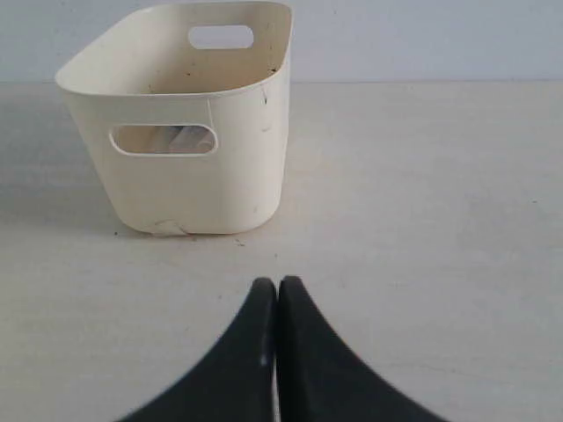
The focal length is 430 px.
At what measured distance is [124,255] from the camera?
38.0 cm

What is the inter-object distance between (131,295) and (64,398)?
0.084 meters

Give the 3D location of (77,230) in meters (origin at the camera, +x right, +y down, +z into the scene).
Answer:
(-0.191, 0.037, 0.411)

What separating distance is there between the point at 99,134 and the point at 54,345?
153 millimetres

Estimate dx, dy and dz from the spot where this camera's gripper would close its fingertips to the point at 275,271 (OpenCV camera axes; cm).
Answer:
(-0.3, 3.3, 23.3)

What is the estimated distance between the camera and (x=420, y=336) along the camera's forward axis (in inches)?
11.72

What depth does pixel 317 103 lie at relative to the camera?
0.602 meters

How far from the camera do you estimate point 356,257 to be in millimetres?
360

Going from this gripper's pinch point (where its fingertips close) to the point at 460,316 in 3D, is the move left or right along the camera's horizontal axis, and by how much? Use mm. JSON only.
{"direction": "right", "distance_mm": 128}

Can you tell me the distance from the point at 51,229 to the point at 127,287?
12.4cm

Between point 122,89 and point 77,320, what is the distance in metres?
0.228

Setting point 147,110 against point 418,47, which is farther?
point 418,47

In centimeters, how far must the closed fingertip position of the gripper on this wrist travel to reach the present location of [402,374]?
19.4

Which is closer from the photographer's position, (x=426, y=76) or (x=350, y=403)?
(x=350, y=403)

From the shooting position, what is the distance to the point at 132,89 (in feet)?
1.503

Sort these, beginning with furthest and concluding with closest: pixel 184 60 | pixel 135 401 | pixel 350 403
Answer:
pixel 184 60, pixel 135 401, pixel 350 403

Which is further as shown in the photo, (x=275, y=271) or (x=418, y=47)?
(x=418, y=47)

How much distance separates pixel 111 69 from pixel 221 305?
25.0cm

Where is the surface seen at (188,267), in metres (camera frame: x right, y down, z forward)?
(-0.077, 0.063, 0.363)

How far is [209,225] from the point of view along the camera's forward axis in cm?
37.0

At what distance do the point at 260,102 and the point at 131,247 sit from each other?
188 millimetres

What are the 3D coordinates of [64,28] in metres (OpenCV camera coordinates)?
(-0.321, -0.243, 0.652)

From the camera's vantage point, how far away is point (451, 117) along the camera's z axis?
543mm

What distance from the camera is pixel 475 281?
33.2 centimetres

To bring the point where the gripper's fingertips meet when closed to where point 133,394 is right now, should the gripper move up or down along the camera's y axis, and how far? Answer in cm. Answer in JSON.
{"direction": "down", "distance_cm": 9.6}

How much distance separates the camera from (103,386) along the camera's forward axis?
0.929ft

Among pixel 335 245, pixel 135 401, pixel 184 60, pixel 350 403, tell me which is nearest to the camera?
pixel 350 403
